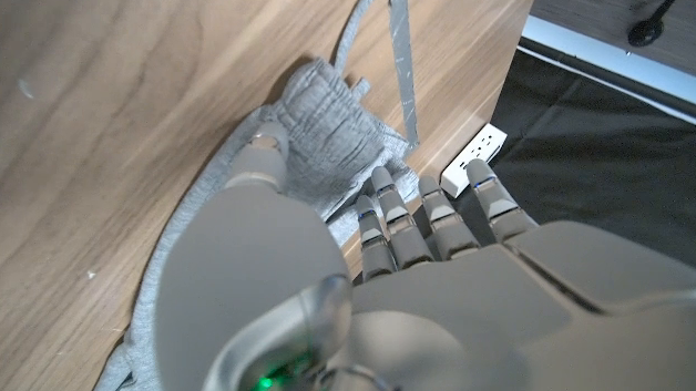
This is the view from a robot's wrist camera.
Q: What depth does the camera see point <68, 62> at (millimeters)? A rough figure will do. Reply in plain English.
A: It's roughly 90mm from the lens.
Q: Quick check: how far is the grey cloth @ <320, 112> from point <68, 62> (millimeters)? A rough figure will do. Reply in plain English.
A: About 99mm apart.
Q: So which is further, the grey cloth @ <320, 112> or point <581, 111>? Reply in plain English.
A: That would be point <581, 111>.
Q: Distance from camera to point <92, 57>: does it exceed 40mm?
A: yes
